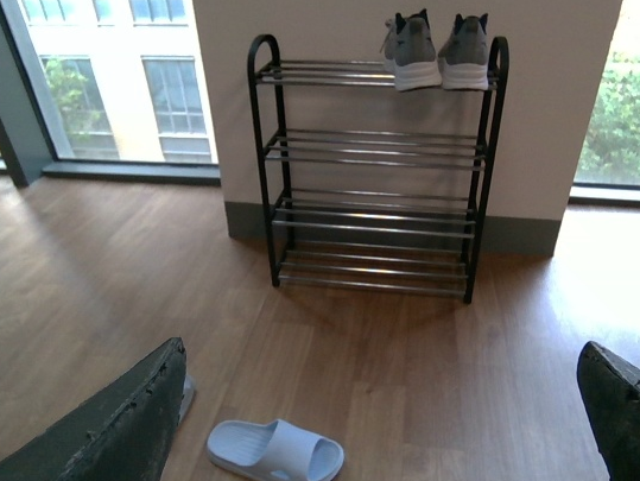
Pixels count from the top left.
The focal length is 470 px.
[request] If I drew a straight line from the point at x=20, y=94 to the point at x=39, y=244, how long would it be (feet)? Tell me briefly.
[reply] It comes to 2.1 ft.
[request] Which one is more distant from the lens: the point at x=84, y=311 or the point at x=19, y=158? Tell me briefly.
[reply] The point at x=19, y=158 is farther.
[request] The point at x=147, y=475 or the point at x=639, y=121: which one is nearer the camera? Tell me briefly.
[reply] The nearer one is the point at x=147, y=475.
